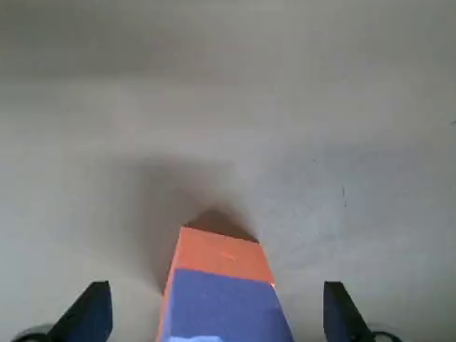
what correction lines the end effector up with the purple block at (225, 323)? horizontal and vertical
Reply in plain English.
That's 2 millimeters to the right and 20 millimeters down.
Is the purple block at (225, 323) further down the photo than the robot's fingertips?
Yes.
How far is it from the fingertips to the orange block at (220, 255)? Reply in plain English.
Around 75 millimeters, I'd say.
